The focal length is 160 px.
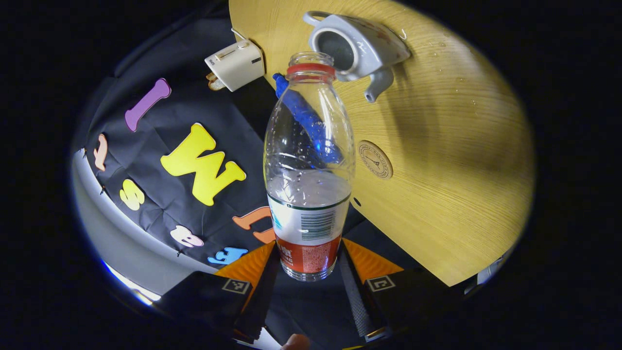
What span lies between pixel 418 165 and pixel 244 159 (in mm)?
579

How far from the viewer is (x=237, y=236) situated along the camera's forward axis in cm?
72.2

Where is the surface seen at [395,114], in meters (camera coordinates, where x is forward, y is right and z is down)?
(0.162, 0.109, -0.092)

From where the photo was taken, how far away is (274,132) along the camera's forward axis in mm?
83

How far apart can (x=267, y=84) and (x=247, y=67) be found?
225mm

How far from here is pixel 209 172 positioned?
0.553 m

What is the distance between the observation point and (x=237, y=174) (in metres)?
0.587

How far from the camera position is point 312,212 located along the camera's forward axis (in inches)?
3.43

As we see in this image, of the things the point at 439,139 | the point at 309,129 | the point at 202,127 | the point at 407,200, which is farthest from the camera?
the point at 202,127

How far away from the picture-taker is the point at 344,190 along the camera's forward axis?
3.62 inches

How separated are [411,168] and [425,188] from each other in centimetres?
4.4

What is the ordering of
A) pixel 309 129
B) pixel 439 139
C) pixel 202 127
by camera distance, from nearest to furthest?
pixel 309 129 → pixel 439 139 → pixel 202 127

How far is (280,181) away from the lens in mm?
86

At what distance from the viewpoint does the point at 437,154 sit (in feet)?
0.461

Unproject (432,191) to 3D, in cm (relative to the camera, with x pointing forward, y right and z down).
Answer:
(18.6, 18.9, 2.3)

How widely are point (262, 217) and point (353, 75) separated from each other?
72.0 cm

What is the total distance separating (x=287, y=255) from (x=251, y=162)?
54.5 centimetres

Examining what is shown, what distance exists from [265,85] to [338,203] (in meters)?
0.633

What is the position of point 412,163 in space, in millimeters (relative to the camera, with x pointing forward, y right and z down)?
(197, 155, -25)

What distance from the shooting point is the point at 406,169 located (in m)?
0.221

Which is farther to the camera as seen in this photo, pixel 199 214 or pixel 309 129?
pixel 199 214

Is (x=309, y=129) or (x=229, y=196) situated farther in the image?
(x=229, y=196)

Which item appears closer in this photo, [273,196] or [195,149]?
[273,196]
